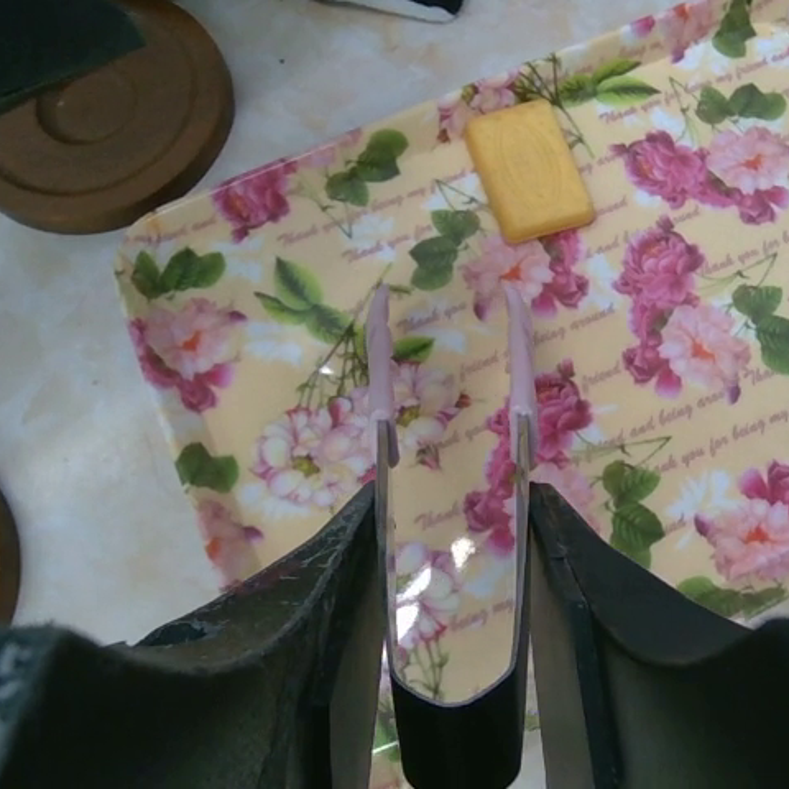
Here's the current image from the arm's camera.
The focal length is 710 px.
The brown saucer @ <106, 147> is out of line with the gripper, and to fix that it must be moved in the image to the right.
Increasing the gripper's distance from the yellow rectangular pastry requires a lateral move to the left.
